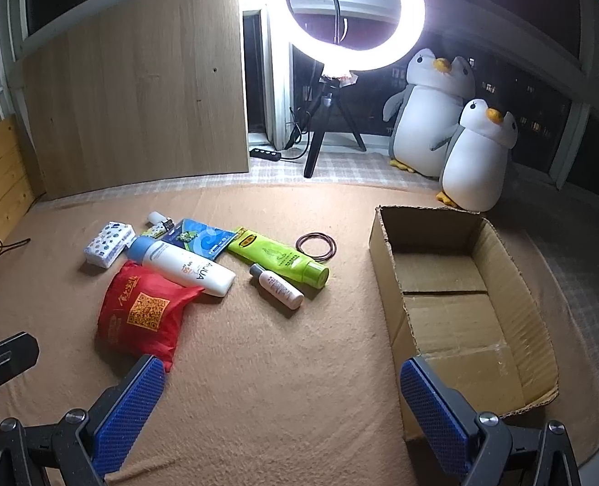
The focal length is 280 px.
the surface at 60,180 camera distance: 50.7 cm
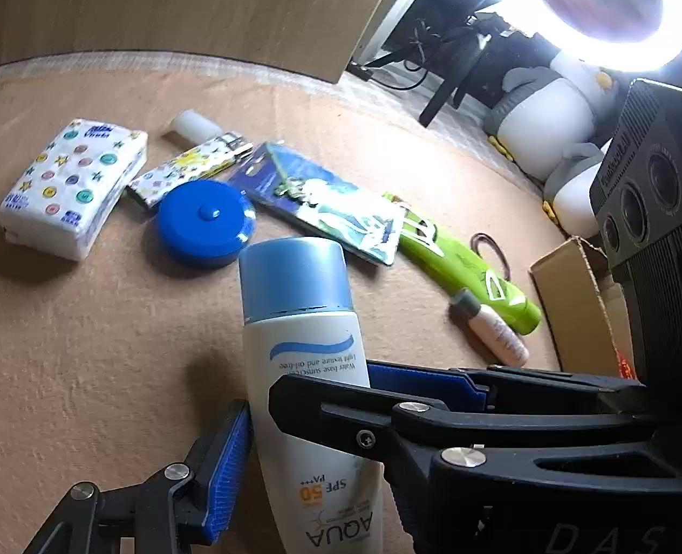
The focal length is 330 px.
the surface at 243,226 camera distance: 17.7 cm
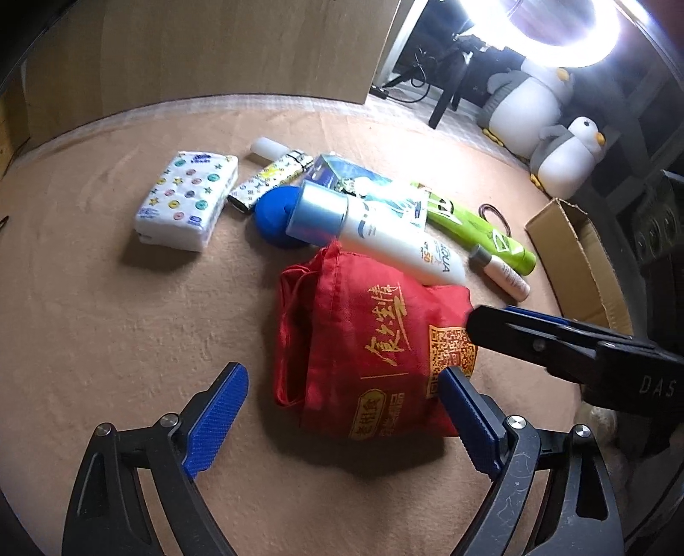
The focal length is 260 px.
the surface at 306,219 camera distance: 16.2 cm
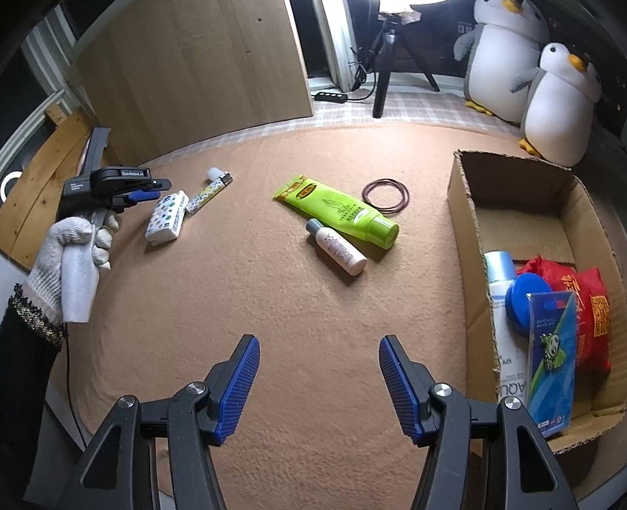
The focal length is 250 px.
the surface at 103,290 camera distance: 32.6 cm
